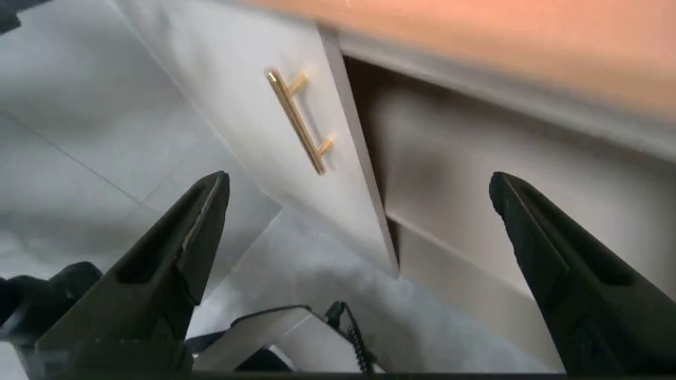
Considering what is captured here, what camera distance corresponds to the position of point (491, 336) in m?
0.78

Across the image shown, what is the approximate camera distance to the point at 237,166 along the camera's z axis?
896 mm

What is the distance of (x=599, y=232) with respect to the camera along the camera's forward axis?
42.6cm

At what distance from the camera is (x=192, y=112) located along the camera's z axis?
761mm

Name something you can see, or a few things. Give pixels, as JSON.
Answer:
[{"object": "handle", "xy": [298, 121]}]
